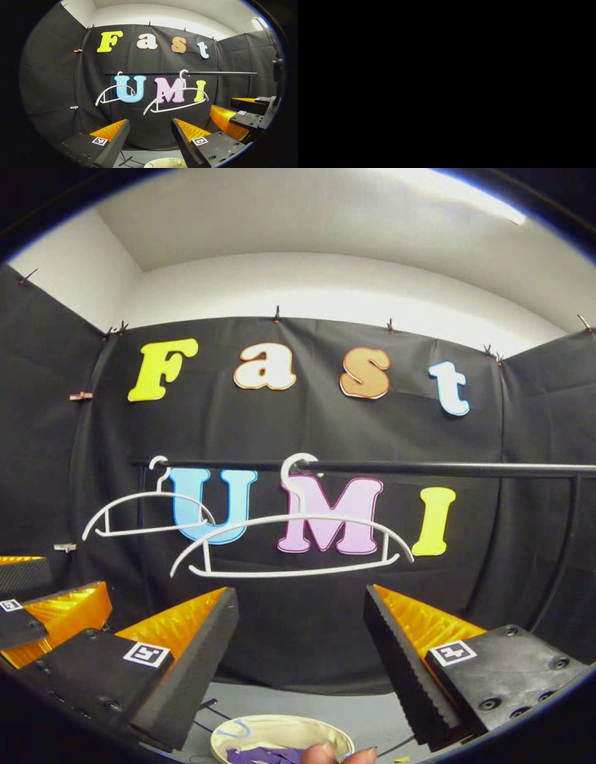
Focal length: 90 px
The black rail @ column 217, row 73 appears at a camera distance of 11 inches.
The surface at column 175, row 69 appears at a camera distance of 37 inches.
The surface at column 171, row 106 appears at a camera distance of 35 inches.
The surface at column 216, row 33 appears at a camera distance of 41 inches.
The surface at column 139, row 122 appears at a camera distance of 34 inches.
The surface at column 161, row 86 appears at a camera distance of 34 inches.
